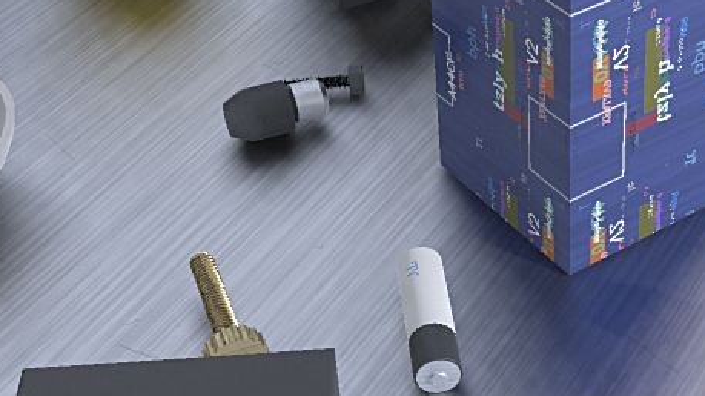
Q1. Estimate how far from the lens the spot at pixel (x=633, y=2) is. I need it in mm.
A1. Estimated at 449 mm.

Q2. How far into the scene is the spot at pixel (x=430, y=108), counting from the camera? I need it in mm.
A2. About 576 mm.

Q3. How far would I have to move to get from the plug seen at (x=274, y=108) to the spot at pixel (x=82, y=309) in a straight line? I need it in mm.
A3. Estimated: 102 mm.

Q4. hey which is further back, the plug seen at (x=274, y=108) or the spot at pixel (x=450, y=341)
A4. Farther: the plug seen at (x=274, y=108)

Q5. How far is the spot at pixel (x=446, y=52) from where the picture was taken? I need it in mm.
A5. Its depth is about 512 mm.

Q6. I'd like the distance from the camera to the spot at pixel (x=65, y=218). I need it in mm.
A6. Its depth is about 542 mm.

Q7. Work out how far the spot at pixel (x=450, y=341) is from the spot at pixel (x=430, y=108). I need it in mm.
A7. Roughly 136 mm in a straight line.

